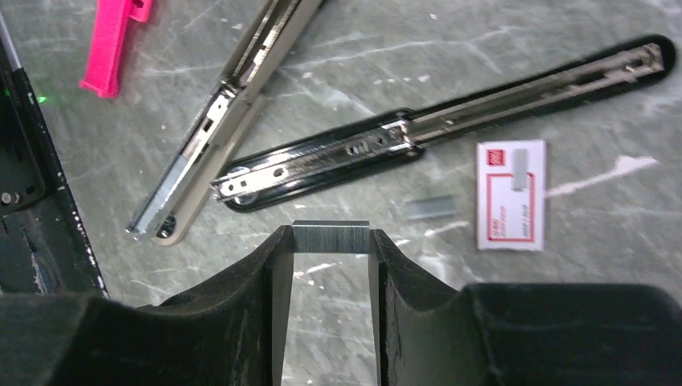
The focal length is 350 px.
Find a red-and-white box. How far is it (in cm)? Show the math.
Position in the image: (512, 166)
Edges: (511, 141), (511, 248)
Size in pixels = 248 - 141 = 107 px
True size ≈ 6.7 cm
Depth = focal length * true size / size in pixels = 350 * 6.7 / 107 = 21.9 cm
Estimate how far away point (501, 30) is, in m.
0.219
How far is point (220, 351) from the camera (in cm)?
6.1
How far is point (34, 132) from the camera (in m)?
0.316
